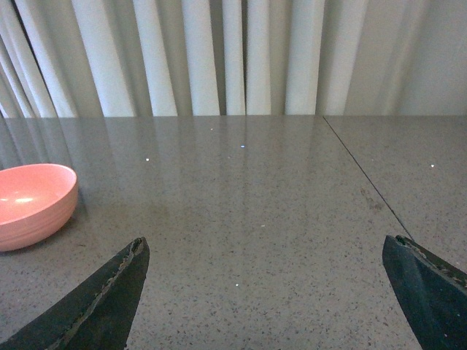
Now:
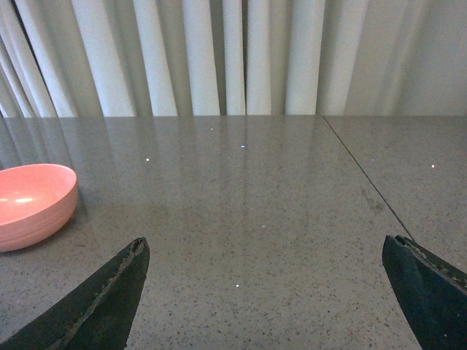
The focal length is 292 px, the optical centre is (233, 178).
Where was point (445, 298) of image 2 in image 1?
on the gripper
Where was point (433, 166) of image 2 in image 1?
[432, 166]
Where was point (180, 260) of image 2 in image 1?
[180, 260]
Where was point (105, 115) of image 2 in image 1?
[105, 115]
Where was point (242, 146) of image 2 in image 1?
[242, 146]
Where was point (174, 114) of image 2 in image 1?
[174, 114]
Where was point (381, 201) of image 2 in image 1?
[380, 201]
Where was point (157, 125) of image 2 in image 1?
[157, 126]
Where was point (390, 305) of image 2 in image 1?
[389, 304]
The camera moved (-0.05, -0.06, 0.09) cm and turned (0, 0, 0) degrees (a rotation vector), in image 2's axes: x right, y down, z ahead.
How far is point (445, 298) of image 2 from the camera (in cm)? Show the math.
In image 1: it moves with the camera, so can't triangulate
Depth ≈ 7.4 cm
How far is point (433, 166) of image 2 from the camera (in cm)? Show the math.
In image 1: (432, 166)
Lens distortion: small
With the camera's turn undone = (432, 166) rotated by (0, 0, 0) degrees = (432, 166)
Disparity in x = 432 - 433 = -1 px, too small to triangulate
Depth ≈ 47.9 cm
